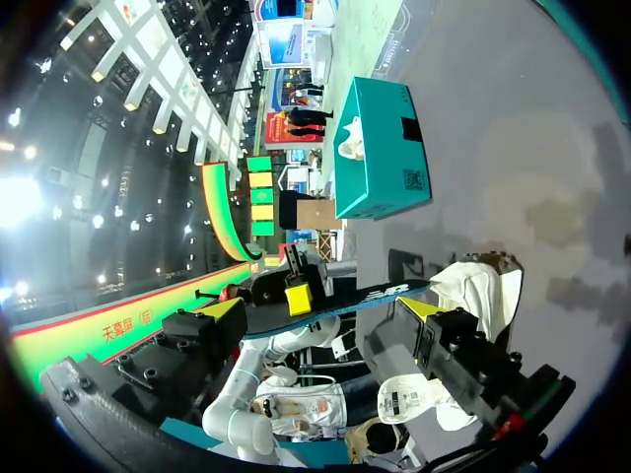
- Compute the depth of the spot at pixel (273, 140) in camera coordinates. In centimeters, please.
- 706.4cm.
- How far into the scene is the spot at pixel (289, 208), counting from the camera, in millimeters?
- 5377mm.
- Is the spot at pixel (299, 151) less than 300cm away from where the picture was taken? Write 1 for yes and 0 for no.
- 0
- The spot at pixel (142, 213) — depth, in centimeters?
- 415.0cm.
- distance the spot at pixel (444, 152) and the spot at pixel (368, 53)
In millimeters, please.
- 3335mm.
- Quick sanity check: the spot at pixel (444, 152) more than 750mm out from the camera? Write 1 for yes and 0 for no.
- 0
